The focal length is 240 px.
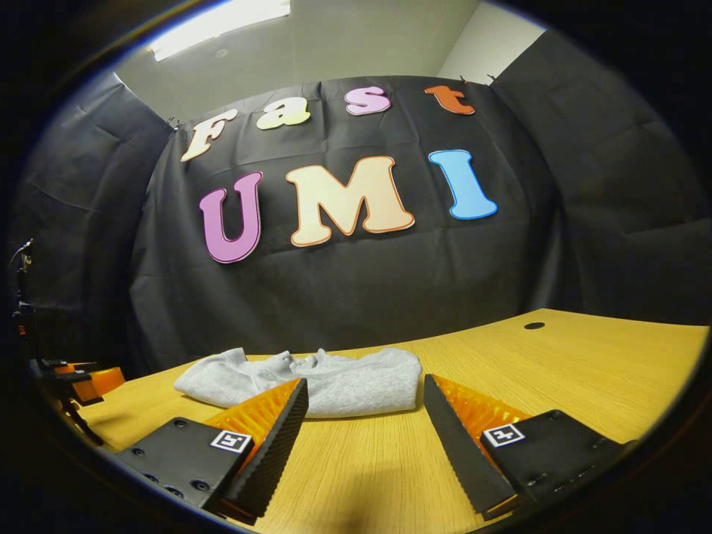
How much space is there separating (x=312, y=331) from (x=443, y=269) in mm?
442

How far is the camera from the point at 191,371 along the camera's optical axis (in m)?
0.354

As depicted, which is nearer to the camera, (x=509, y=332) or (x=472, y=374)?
(x=472, y=374)

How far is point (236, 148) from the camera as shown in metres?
0.742

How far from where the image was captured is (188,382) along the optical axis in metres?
0.324

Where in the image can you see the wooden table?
(557,370)

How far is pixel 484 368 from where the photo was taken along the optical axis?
0.325 meters

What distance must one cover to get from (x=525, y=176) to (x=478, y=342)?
0.711 meters

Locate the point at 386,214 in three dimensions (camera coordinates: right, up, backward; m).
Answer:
(0.090, 0.175, -0.686)

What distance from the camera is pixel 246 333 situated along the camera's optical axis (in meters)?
0.708

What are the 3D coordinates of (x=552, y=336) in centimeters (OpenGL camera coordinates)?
(42.0, -16.6, -35.9)

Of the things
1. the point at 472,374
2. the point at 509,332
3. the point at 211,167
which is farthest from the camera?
the point at 211,167

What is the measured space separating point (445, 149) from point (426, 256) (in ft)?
1.544

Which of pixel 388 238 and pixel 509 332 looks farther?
pixel 388 238

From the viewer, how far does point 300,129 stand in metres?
0.753

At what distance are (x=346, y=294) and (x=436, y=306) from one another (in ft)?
0.864

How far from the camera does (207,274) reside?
71.8cm

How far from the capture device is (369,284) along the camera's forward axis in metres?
0.670
